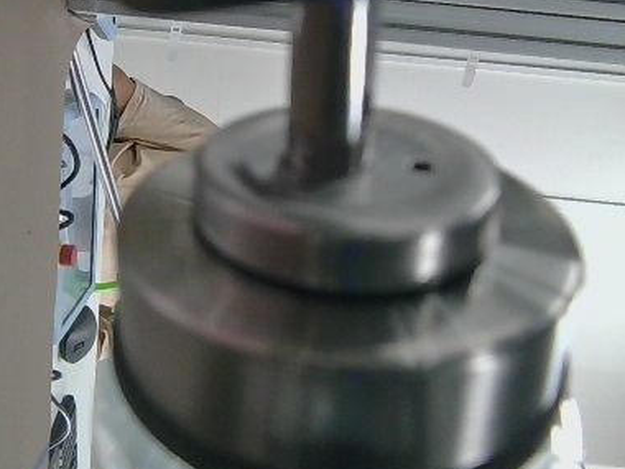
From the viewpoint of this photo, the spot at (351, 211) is 6 inches away.
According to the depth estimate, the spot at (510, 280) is 7 inches from the camera.
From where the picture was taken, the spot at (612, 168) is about 104 inches away.
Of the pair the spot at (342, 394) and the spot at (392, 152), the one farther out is the spot at (392, 152).
